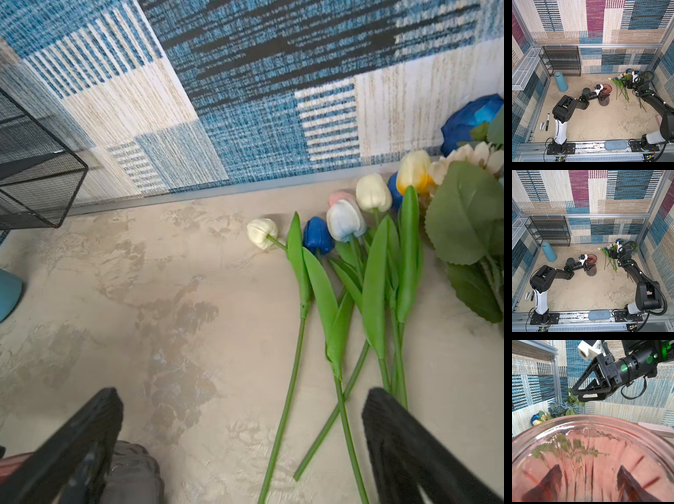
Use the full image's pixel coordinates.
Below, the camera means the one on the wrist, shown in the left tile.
Move the end effector until it points at the cream sunflower at pixel column 473, row 158 — how far in each direction, sideways and vertical?
[A] right: 0.203 metres; up: 0.035 metres
[B] left: 0.203 metres; up: 0.035 metres
[C] right: 0.203 metres; down: 0.035 metres
[D] left: 0.203 metres; down: 0.035 metres
=> A
How far is it, along the gripper's heading, from the fingertips to the cream sunflower at pixel column 473, row 158?
[A] 0.191 metres
[B] 0.373 metres
=> A
